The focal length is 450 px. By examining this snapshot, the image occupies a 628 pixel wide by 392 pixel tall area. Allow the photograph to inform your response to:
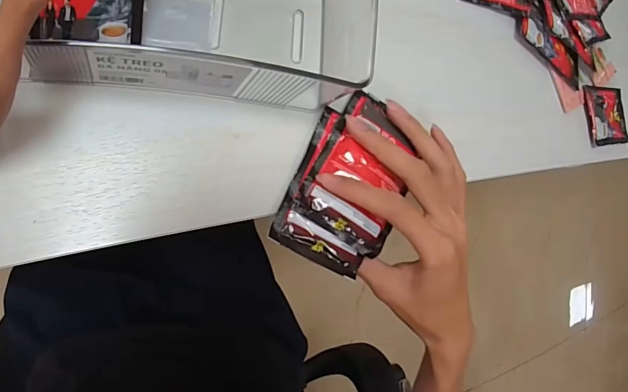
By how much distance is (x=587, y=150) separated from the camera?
16.50 inches

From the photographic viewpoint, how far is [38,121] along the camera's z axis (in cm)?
22.3

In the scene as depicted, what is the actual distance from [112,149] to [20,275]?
0.306 m

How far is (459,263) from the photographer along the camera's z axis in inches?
11.36

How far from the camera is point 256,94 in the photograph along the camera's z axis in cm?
27.4

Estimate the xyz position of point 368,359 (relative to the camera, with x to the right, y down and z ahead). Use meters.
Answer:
(0.073, 0.202, 0.527)

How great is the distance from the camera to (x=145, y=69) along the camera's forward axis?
0.706 ft

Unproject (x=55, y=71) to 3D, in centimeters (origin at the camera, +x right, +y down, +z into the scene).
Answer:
(-14.6, -7.8, 22.0)

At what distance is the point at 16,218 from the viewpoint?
0.215m

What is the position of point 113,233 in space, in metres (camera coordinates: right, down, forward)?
(-0.116, 0.020, 0.239)

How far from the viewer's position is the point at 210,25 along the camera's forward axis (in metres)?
0.267

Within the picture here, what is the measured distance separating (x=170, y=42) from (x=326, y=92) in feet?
0.352

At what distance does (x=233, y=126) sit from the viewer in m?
0.271

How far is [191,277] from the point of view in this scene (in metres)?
0.436

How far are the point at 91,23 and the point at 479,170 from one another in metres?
0.310
